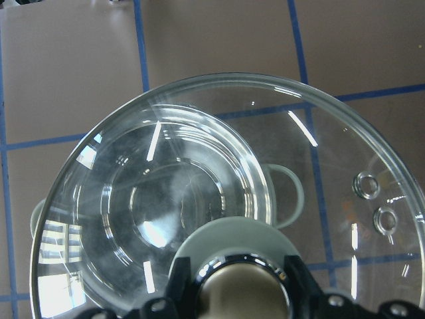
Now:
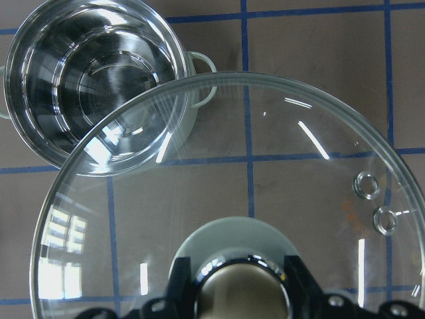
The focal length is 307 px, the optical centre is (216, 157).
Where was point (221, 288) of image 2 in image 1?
moved
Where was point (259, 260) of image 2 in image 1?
moved
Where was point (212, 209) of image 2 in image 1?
out of view
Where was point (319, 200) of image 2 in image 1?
out of view
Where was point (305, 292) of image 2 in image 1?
on the gripper
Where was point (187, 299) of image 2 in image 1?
on the gripper
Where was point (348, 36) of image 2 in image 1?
out of view
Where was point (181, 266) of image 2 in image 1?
on the gripper
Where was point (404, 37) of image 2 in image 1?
out of view
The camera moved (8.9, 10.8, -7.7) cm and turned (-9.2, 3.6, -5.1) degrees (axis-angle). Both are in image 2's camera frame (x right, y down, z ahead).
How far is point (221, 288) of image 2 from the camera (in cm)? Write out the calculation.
Match in image 1: it moved, so can't triangulate
Depth by eye: about 13.2 cm
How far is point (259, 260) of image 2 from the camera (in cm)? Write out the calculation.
Match in image 1: it moved, so can't triangulate
Depth by eye: about 14.0 cm
